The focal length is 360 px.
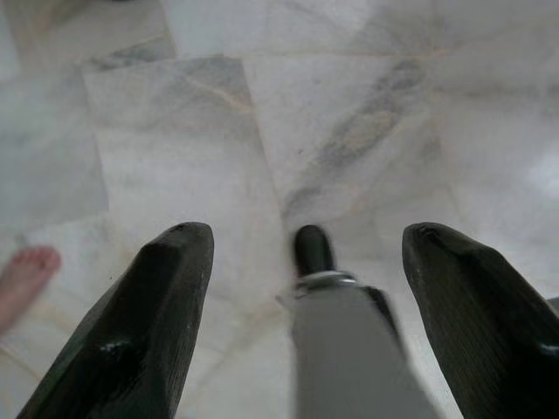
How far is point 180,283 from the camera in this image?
0.228 ft

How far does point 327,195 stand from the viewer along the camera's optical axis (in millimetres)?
672

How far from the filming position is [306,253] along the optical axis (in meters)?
0.637

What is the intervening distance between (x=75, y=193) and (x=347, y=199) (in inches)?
21.14

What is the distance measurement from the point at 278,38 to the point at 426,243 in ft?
2.300

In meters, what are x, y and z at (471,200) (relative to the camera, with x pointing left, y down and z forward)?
(-0.349, -0.016, 0.661)

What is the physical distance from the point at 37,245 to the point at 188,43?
506mm

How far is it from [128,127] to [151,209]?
170 millimetres

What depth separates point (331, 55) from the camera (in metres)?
0.687

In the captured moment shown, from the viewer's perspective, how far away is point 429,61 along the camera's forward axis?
2.223 ft

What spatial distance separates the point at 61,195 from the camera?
0.712 metres

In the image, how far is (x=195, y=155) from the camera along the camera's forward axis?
27.29 inches

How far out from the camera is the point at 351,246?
66.6 centimetres

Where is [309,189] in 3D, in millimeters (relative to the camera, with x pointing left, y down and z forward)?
(-50, -36, 675)
